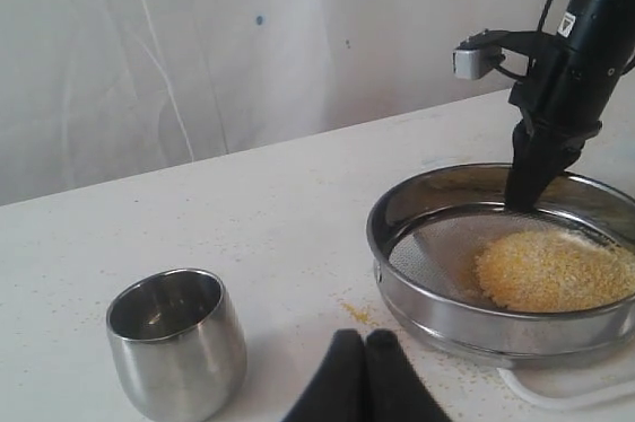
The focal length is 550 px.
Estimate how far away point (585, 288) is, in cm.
39.8
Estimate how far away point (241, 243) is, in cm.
52.2
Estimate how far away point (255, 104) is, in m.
0.78
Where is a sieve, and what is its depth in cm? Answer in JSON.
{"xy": [505, 319], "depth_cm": 33.7}
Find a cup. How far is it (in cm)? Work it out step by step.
Position in the image: (175, 343)
Edge pixels: (154, 274), (203, 421)
Apparent size = √((203 - 154)² + (421 - 274)²) = 155 px
Physical size ≈ 9.4 cm
Distance = focal length × physical size / apparent size = 550 × 9.4 / 155 = 33.4 cm
